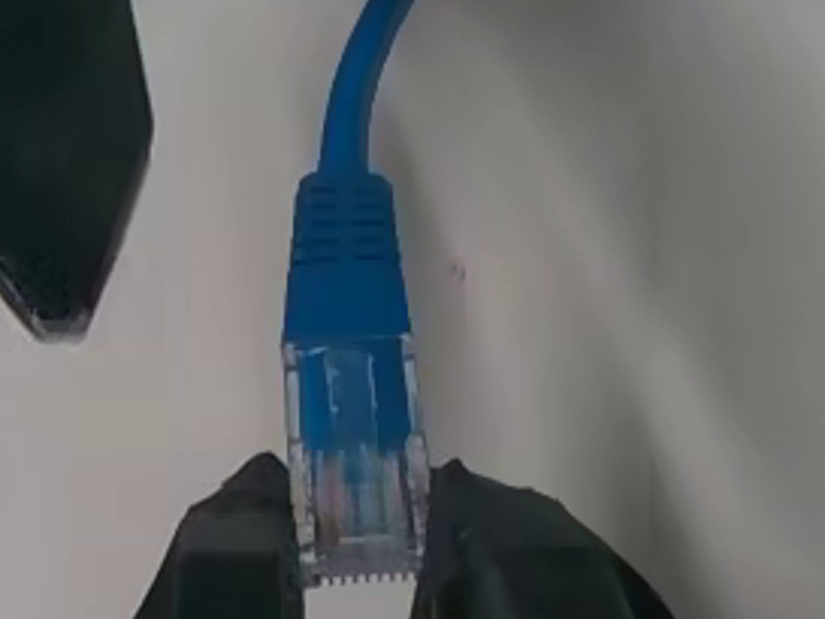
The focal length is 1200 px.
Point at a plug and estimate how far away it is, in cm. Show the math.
Position in the image: (361, 469)
Endpoints: (287, 381), (416, 371)
Apparent size = sqrt((416 - 287)^2 + (381 - 371)^2) = 129 px
Real size: about 1.0 cm
Distance = focal length * real size / apparent size = 1200 * 1.0 / 129 = 9.3 cm
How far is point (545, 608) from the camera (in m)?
0.074
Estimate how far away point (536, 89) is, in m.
0.188
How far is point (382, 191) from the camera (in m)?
0.111
